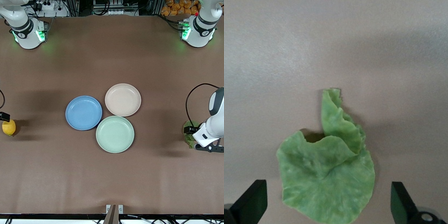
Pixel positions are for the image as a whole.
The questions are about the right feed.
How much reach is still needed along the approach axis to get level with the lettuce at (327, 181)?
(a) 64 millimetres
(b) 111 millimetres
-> a
